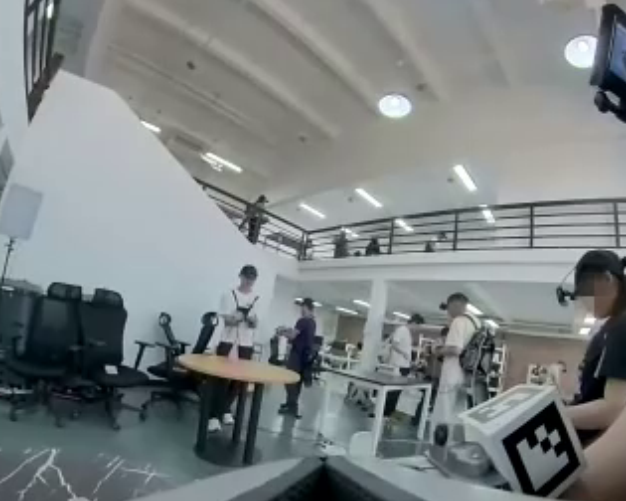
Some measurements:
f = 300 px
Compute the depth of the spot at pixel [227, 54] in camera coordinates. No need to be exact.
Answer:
5.48 m from the camera.
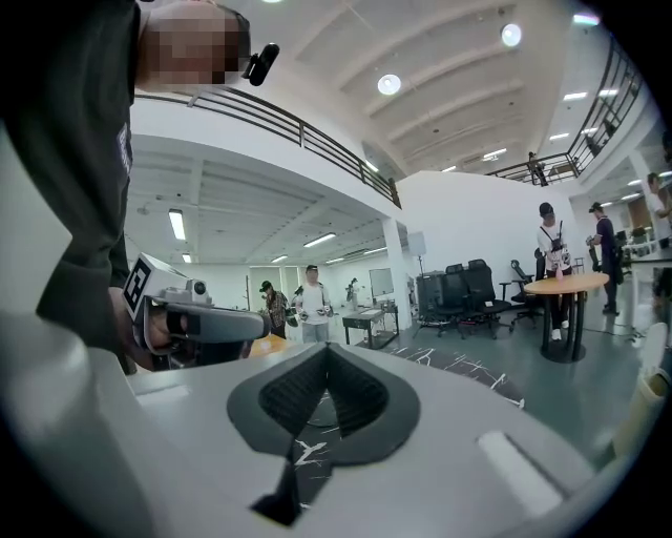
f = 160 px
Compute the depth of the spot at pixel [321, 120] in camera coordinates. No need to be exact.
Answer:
2.68 m from the camera.
